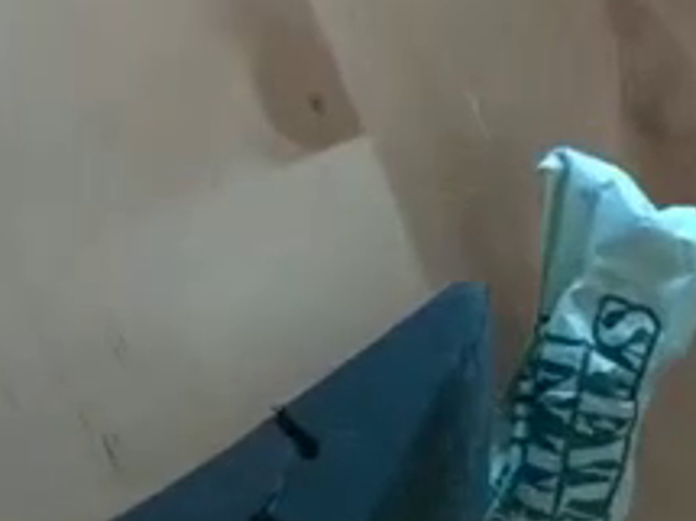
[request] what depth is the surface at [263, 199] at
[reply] About 11.6 cm from the camera.
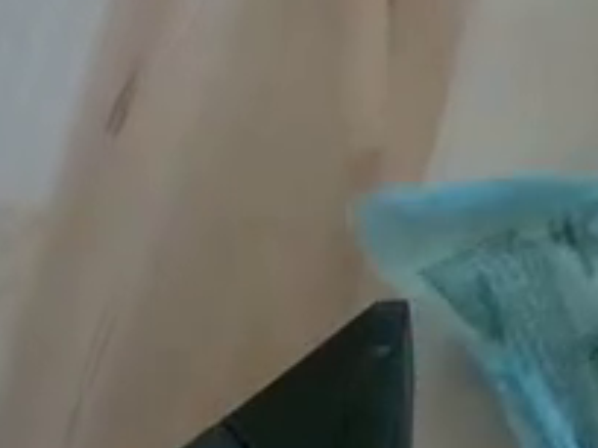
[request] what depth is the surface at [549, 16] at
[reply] About 11.6 cm from the camera.
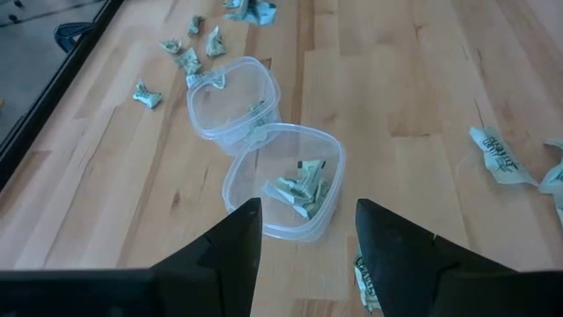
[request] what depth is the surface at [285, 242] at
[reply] About 24.0 cm from the camera.
